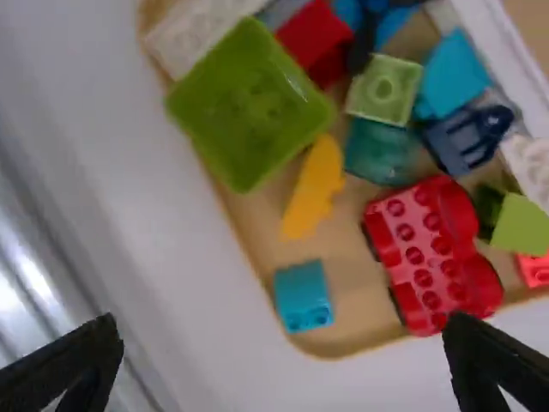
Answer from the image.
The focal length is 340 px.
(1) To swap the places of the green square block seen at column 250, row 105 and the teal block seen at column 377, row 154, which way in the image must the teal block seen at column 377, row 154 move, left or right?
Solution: left
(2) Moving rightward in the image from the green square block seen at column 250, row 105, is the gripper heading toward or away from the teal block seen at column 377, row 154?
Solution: toward
